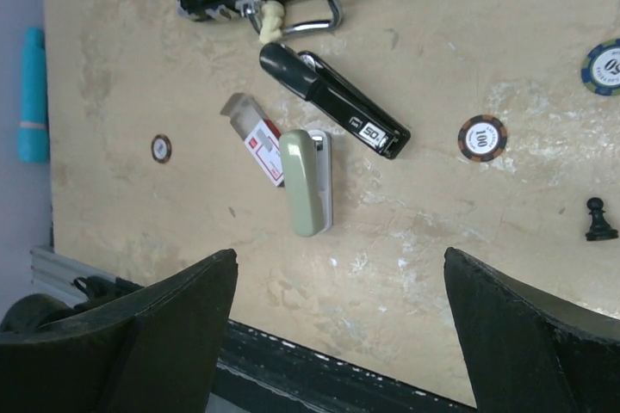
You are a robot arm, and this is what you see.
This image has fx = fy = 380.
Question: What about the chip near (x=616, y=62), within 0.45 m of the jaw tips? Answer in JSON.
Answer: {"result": true}

